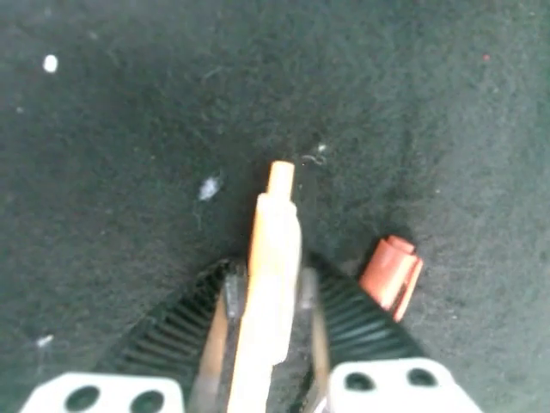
the orange marker @ (271, 246) camera depth (cm)	11.5
the surface at (45, 359) distance from lens (cm)	10.8
the small red cap @ (391, 275) camera range (cm)	11.9
distance from camera to the surface at (382, 132) (cm)	11.2
the surface at (229, 23) depth value (cm)	9.3
est. distance the small red cap @ (391, 275) to the orange marker @ (271, 246) (cm)	3.8
depth to the surface at (407, 92) (cm)	11.0
the surface at (290, 62) depth from viewpoint (cm)	9.9
